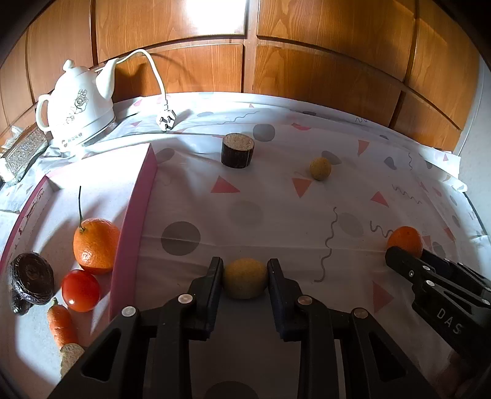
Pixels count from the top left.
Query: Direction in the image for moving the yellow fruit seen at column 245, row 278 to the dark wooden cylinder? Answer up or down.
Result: up
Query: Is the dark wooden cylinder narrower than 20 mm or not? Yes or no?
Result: no
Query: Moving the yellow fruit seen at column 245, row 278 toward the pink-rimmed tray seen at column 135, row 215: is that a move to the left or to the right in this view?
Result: left
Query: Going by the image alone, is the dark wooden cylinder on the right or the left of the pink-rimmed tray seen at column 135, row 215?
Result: right
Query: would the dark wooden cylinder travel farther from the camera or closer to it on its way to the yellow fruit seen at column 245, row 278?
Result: closer
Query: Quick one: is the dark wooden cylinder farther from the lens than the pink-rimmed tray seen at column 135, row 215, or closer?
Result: farther
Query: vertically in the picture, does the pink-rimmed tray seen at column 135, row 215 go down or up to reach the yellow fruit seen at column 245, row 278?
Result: down
